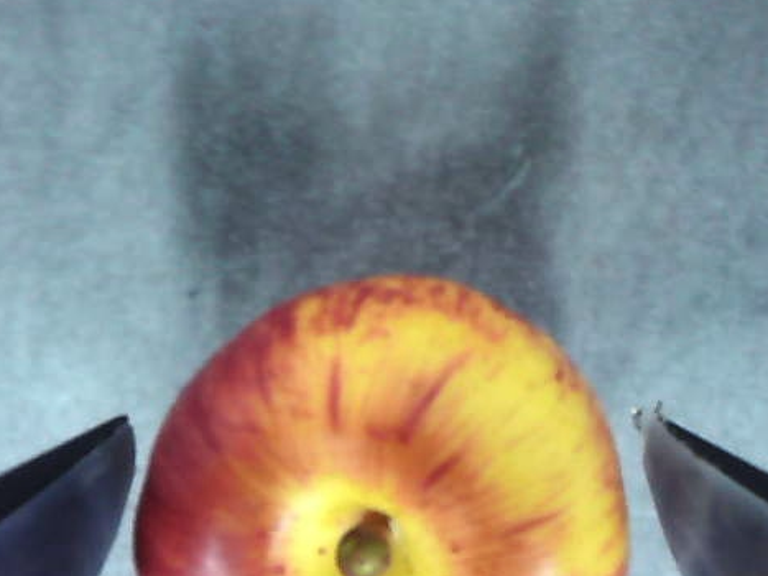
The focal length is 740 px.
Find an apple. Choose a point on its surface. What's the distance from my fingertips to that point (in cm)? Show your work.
Where the fingertips would meet: pixel (398, 435), depth ≈ 13.4 cm
Apple: pixel (384, 476), depth ≈ 9.6 cm
Ahead = object depth - fingertip depth = 9.6 - 13.4 = -3.8 cm
Right of the fingertips ≈ -0.2 cm
Down from the fingertips ≈ -0.2 cm
Total distance = √(ahead² + right² + down²) = √((-3.8)² + (-0.2)² + (-0.2)²) = 3.8 cm
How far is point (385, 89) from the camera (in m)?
0.141
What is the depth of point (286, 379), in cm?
9.6
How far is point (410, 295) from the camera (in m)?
0.102
